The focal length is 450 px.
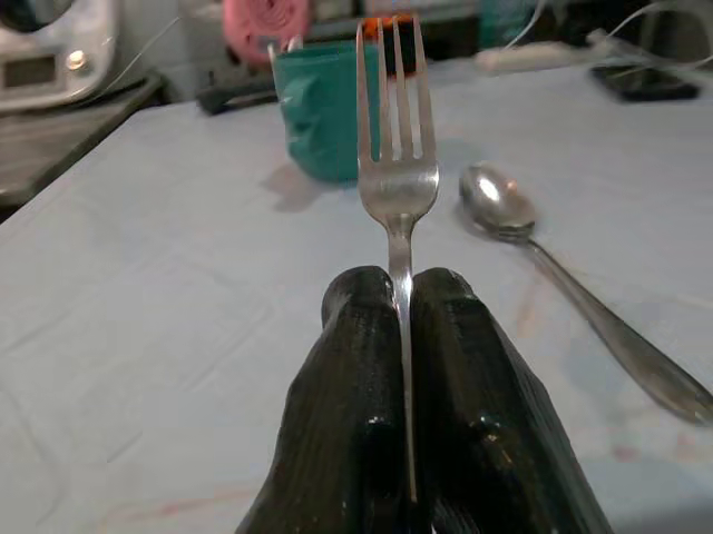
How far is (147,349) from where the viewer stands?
0.214 m

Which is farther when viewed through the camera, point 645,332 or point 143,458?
point 645,332

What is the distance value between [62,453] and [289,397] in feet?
0.492

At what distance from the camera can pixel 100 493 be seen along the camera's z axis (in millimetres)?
152

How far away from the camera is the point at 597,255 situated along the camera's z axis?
24.3cm

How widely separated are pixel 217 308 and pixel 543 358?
0.157 m

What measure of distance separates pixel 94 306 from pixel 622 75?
2.027 feet

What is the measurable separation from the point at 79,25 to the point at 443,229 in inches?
32.70

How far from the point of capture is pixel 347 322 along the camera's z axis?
7.3 cm

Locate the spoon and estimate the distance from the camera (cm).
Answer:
[524,223], 26.1 cm

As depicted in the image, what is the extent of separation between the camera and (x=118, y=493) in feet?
0.496

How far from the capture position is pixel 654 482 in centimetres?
13.6

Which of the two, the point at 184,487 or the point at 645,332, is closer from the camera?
the point at 184,487

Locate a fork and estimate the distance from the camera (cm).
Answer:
(396, 167), 12.5 cm

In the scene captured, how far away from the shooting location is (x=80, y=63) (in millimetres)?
779

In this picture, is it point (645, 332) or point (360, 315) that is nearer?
point (360, 315)

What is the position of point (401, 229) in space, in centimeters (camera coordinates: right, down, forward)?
(1.2, -0.7, 11.6)

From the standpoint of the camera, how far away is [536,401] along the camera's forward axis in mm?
61

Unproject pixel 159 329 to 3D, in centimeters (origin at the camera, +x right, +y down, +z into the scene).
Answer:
(-9.7, 3.5, 22.5)
